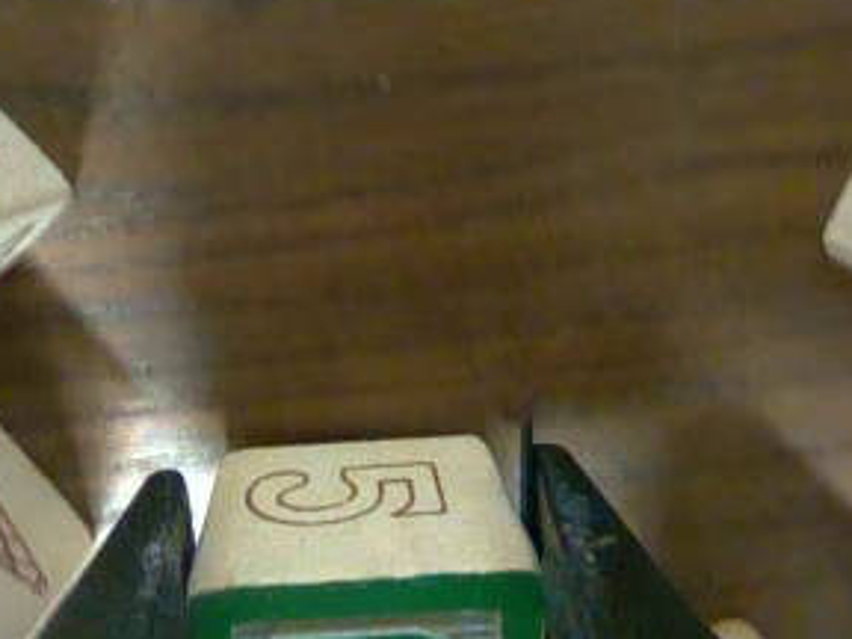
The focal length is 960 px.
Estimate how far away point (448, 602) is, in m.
0.074
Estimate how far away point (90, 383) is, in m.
0.113
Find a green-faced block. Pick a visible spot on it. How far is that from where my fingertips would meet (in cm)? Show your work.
Where the fingertips would meet: pixel (332, 553), depth ≈ 9.5 cm
Green-faced block: pixel (365, 572), depth ≈ 7.5 cm
Forward = object depth − fingertip depth = 7.5 − 9.5 = -2.0 cm
Right of the fingertips ≈ 0.3 cm
Down from the fingertips ≈ -0.6 cm
Straight-line distance = √(forward² + right² + down²) = √((-2.0)² + 0.3² + (-0.6)²) = 2.1 cm
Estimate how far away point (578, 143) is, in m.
0.105
